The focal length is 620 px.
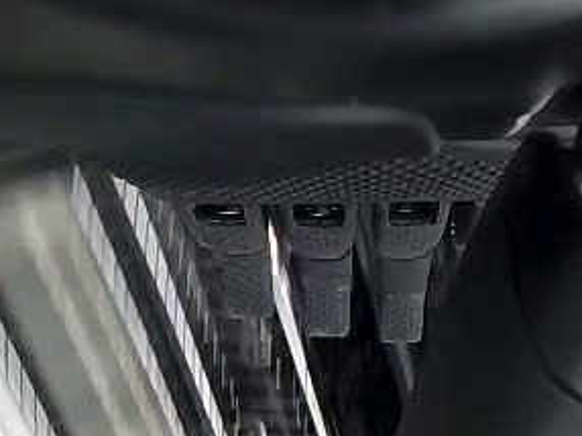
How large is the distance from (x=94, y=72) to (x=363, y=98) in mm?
23

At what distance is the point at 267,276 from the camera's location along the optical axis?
15.8 cm

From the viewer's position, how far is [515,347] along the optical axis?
5.7 centimetres

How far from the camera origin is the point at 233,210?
13.2 cm

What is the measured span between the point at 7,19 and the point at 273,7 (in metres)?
0.022

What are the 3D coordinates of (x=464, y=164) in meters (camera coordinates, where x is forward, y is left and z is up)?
(0.085, -0.024, 0.008)

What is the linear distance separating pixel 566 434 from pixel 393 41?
0.039 m

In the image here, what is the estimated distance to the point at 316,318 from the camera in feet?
0.566

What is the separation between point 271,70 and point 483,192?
4.7cm

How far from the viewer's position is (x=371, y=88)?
55mm

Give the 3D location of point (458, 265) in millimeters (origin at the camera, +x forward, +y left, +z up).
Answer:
(70, -19, -5)

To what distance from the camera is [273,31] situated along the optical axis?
53mm

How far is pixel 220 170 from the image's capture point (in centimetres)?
7.8

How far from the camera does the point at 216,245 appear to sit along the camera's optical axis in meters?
0.146

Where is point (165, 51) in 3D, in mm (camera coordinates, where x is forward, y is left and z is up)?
(56, 10, 13)

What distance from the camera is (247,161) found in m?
0.074
